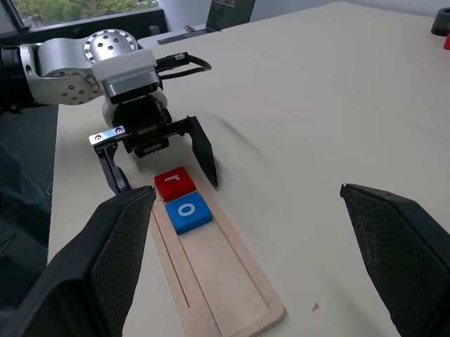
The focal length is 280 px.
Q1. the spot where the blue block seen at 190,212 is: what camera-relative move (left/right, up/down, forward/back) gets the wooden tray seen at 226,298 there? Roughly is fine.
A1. 3 cm to the left, then 5 cm up, then 5 cm forward

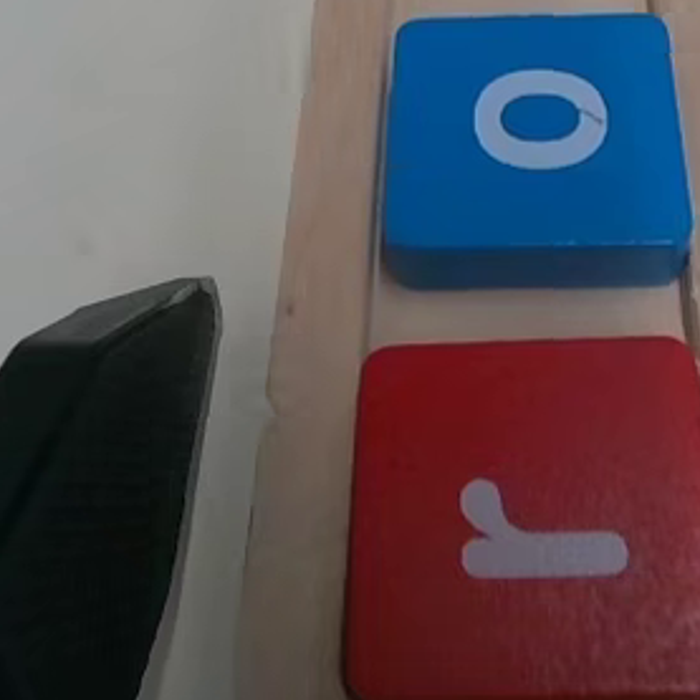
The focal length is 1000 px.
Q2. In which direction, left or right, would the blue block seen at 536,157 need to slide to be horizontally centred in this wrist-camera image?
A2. Left

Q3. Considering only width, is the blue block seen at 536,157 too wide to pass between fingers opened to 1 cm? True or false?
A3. True

